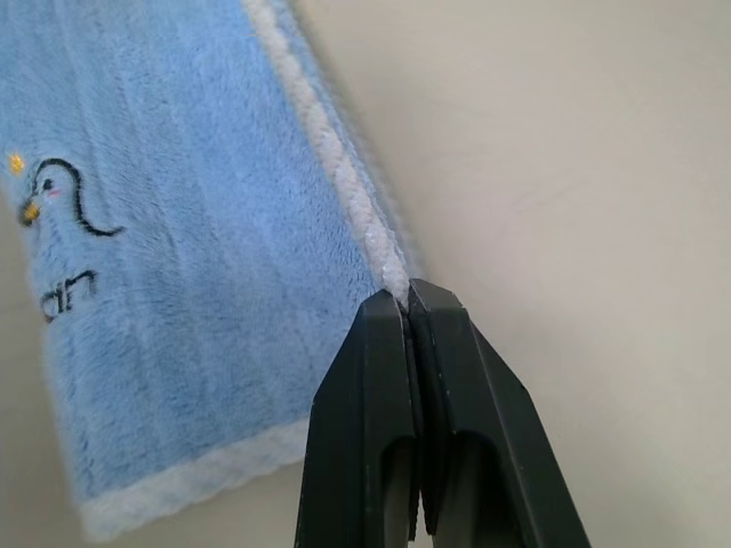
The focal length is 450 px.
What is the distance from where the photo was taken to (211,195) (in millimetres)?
129

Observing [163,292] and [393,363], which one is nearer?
[393,363]

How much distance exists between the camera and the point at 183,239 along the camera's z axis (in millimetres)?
124

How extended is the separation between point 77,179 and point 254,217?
52 millimetres

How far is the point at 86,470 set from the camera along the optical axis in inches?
3.89

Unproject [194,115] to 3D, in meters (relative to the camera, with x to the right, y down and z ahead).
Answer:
(-0.050, -0.049, 0.137)

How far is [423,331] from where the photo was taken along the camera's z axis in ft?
0.24

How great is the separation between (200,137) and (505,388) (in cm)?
11.4

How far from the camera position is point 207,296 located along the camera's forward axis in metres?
0.12

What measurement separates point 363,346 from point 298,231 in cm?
5.8

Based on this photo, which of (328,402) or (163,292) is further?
(163,292)

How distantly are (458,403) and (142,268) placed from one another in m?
0.09

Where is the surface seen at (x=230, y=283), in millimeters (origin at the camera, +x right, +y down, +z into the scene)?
(-34, 3, 120)

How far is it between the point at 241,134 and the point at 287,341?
6.4 cm

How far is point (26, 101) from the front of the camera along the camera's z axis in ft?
0.44

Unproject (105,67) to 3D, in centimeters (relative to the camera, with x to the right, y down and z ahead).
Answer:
(-8.0, -6.5, 14.1)

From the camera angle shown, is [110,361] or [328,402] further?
[110,361]

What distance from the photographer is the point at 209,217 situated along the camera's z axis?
0.13 metres

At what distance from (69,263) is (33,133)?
0.04 m

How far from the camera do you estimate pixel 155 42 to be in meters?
0.14

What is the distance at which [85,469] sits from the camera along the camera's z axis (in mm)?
99
